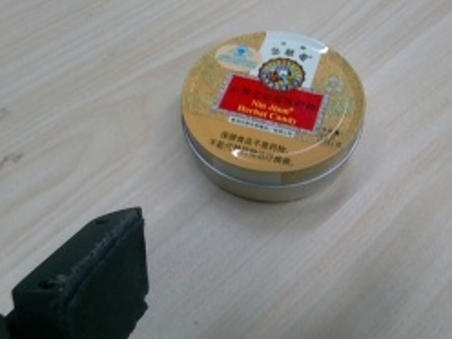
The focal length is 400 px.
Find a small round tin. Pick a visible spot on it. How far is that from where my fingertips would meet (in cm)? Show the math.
Where the fingertips would meet: pixel (303, 226), depth ≈ 11.2 cm
Small round tin: pixel (272, 92), depth ≈ 15.1 cm
Forward = object depth − fingertip depth = 15.1 − 11.2 = 3.9 cm
Right of the fingertips ≈ -0.8 cm
Down from the fingertips ≈ -4.9 cm
Distance = √(forward² + right² + down²) = √(3.9² + (-0.8)² + (-4.9)²) = 6.3 cm
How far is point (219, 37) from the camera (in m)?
0.199
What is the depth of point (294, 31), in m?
0.201
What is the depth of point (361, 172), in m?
0.163
